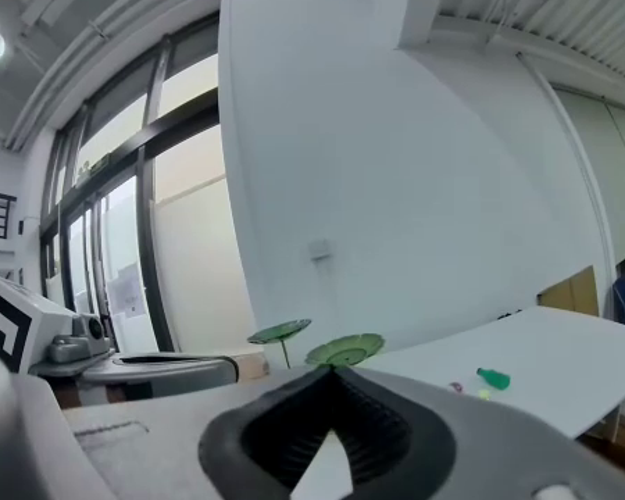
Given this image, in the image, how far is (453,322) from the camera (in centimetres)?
80.7

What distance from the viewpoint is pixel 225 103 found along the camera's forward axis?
110.0 cm

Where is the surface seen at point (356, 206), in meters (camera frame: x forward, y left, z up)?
(0.933, -0.197, 0.201)

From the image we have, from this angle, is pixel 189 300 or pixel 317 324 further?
pixel 189 300

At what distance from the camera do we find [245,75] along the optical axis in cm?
110.0

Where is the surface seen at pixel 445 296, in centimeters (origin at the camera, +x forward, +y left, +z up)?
(82.9, -59.9, -20.6)

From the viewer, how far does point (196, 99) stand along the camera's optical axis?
143.6cm

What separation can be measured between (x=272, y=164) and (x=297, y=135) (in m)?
0.198

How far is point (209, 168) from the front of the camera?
1465mm

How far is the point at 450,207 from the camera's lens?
86.5cm

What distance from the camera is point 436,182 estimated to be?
0.885m

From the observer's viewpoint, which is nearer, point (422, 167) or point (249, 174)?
point (422, 167)

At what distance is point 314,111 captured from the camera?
1006 millimetres

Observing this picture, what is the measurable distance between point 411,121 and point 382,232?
2.040 ft

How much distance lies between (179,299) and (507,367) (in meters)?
1.802

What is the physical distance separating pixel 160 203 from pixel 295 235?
4.362 feet

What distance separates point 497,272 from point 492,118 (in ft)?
2.943

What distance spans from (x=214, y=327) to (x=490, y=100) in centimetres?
229.7

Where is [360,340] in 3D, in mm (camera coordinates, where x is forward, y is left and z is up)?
(528, -128, -247)

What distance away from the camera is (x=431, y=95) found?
36.50 inches

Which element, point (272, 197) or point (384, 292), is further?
point (272, 197)
